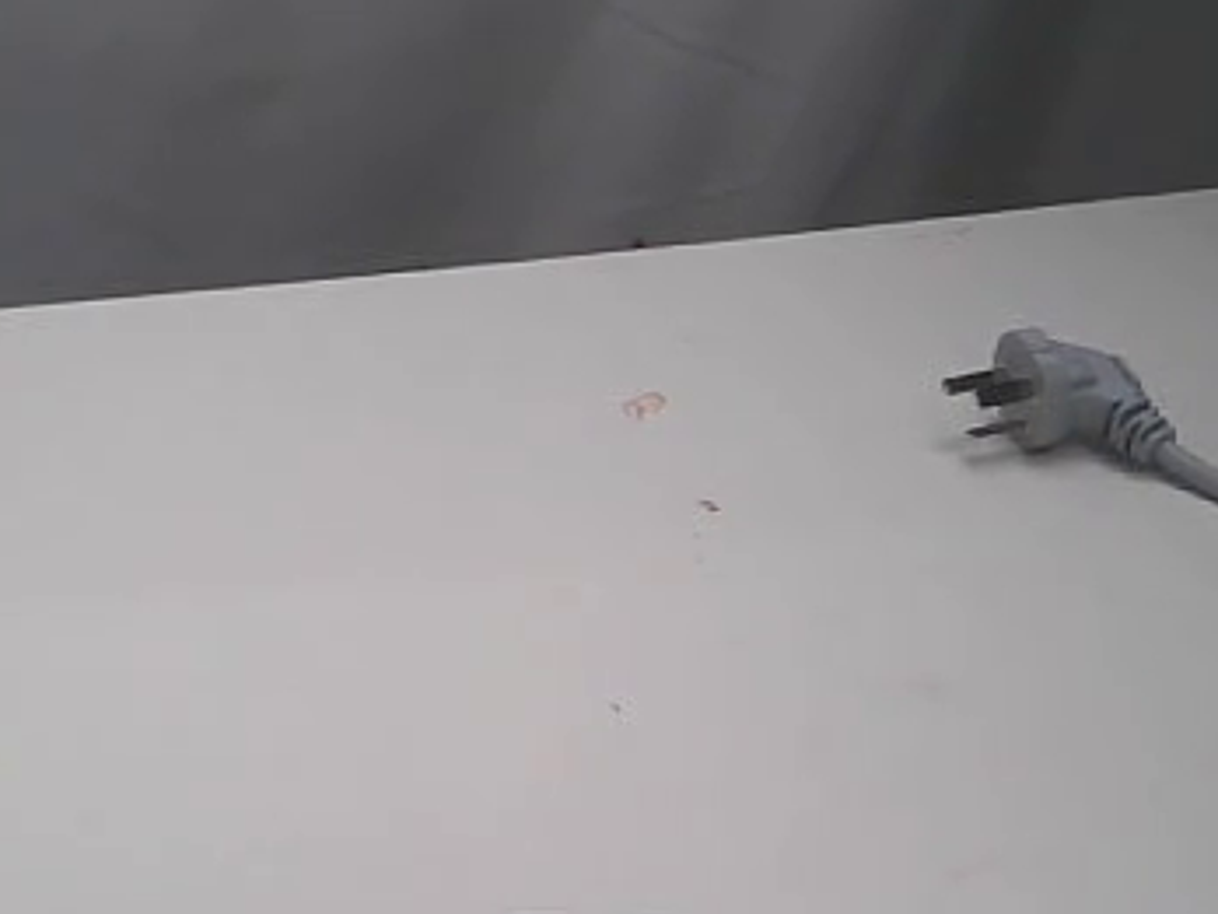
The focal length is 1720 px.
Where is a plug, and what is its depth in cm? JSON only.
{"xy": [1058, 393], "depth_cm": 50.5}
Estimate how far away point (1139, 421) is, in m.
0.498
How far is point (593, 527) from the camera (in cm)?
50.2
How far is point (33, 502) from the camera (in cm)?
54.0
